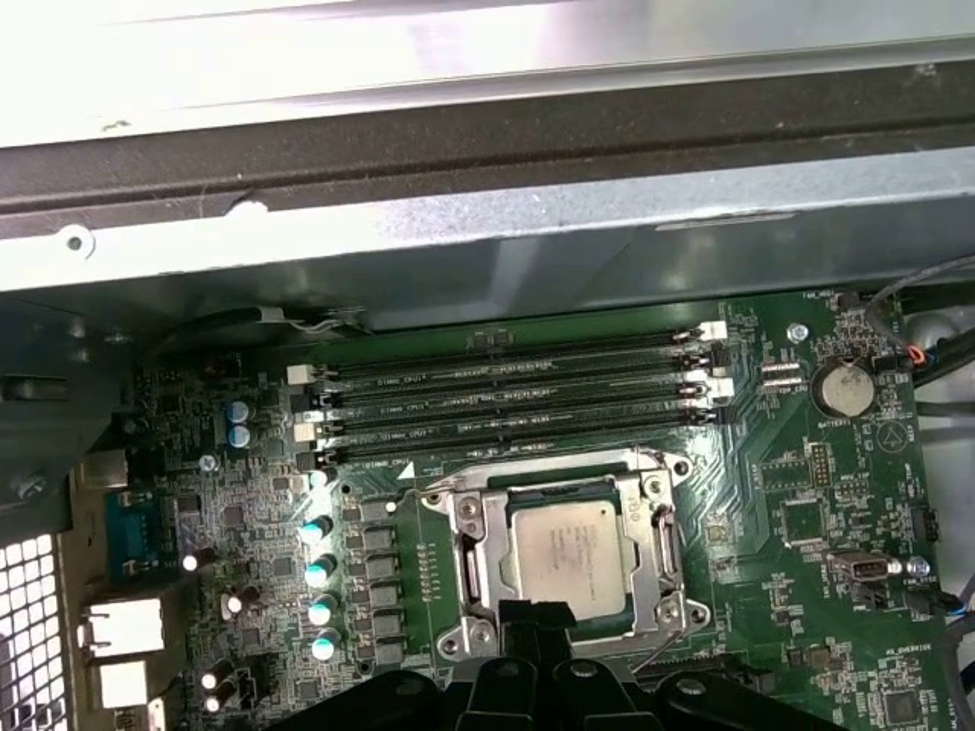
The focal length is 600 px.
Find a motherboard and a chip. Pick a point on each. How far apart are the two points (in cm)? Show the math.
Motherboard: at (695, 472), depth ~ 22.9 cm
Chip: at (902, 707), depth ~ 22.7 cm
Offset in the image plane ~ 11.9 cm
Depth offset = 22.9 - 22.7 = 0.2 cm
Distance = sqrt(offset in the image plane**2 + depth offset**2) = sqrt(11.9**2 + 0.2**2) = 11.9 cm
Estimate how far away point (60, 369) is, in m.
0.154
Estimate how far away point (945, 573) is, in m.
0.243
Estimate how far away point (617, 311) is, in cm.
22.2
